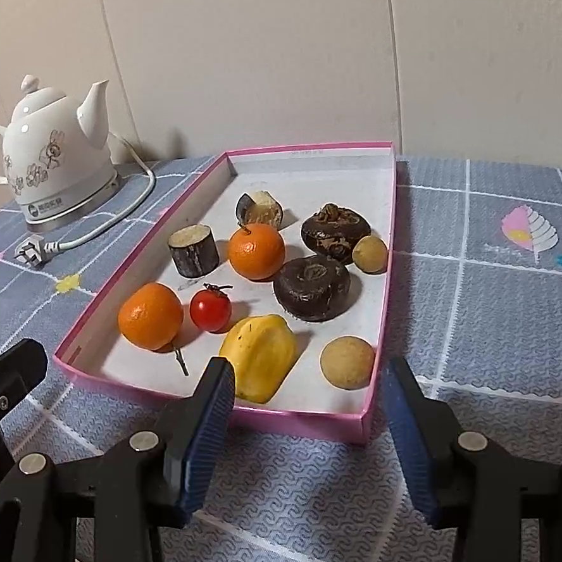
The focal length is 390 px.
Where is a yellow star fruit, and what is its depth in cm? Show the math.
Pixel: (259, 356)
Opposite edges: (226, 335), (286, 375)
Size in pixels = sqrt((286 - 226)^2 + (375 - 335)^2) = 72 px
Physical size ≈ 3.9 cm
Depth = focal length * physical size / size in pixels = 390 * 3.9 / 72 = 21.1 cm
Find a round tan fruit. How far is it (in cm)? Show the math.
Pixel: (348, 362)
Opposite edges: (320, 357), (372, 368)
Size in pixels = sqrt((372 - 320)^2 + (368 - 357)^2) = 53 px
Physical size ≈ 2.6 cm
Depth = focal length * physical size / size in pixels = 390 * 2.6 / 53 = 19.1 cm
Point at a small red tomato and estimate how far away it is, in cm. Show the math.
Pixel: (209, 309)
Opposite edges: (208, 332), (213, 284)
Size in pixels = sqrt((213 - 208)^2 + (332 - 284)^2) = 48 px
Physical size ≈ 2.9 cm
Depth = focal length * physical size / size in pixels = 390 * 2.9 / 48 = 23.6 cm
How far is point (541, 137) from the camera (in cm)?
35.2
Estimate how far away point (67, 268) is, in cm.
33.4
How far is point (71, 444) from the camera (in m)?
0.179
